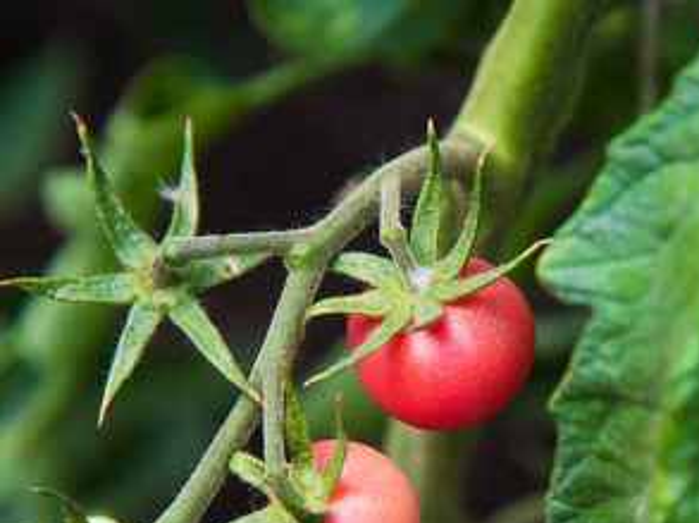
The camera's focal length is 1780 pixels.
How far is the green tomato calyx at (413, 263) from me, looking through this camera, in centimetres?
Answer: Roughly 23.7 centimetres
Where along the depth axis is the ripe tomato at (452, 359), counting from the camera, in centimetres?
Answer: Roughly 23.8 centimetres
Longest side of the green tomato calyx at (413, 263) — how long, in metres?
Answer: Roughly 0.040 metres
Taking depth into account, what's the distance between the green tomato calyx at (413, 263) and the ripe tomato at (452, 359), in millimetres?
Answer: Roughly 14 millimetres
